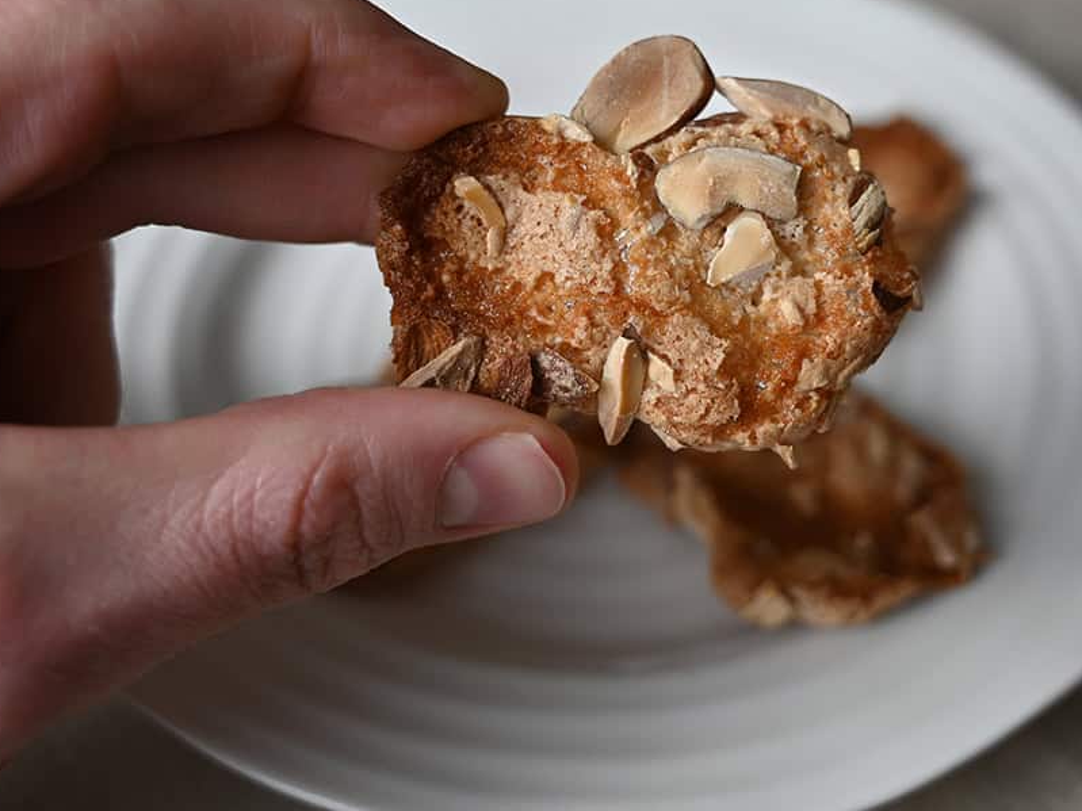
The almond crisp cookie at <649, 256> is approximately 59 mm in width.
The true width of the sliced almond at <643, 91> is 11 mm.
